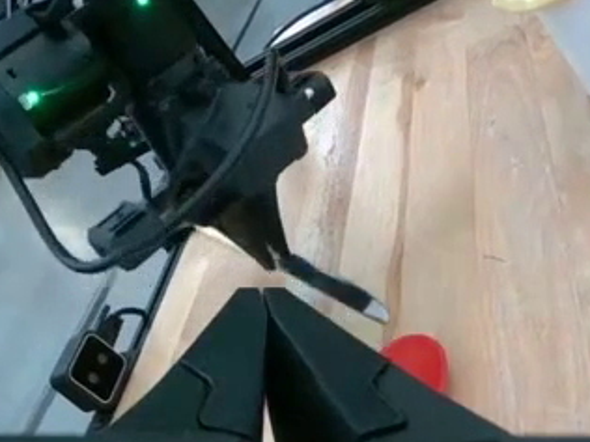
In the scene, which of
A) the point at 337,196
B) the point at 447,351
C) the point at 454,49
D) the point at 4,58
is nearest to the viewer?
the point at 4,58

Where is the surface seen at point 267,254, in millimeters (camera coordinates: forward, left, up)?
(401, 19, -22)

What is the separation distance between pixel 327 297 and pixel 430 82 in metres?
0.226

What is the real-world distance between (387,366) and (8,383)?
2652 millimetres

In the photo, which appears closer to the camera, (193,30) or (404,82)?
(193,30)

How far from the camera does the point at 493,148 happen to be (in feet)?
1.408

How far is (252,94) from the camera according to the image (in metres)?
0.333

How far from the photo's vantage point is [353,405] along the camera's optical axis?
66mm

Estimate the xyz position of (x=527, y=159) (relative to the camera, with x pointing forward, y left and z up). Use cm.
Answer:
(40.4, -14.2, 3.9)

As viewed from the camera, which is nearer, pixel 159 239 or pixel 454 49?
pixel 159 239

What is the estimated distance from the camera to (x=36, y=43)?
0.292 meters

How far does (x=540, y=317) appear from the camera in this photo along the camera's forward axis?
0.321 metres

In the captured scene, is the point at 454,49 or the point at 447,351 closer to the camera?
the point at 447,351

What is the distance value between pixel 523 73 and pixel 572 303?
216 millimetres

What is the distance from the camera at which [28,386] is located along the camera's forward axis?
2248mm

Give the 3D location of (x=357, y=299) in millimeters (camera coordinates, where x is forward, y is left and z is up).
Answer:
(381, -36, -48)

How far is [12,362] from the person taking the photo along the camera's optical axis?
2.467 meters

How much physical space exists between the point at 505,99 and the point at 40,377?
223.5 cm

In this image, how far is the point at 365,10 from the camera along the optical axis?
2.242ft

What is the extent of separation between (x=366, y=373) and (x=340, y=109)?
1.767ft

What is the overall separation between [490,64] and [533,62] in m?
0.038

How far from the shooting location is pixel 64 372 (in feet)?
1.444

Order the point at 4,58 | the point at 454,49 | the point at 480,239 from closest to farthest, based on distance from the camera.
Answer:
the point at 4,58, the point at 480,239, the point at 454,49
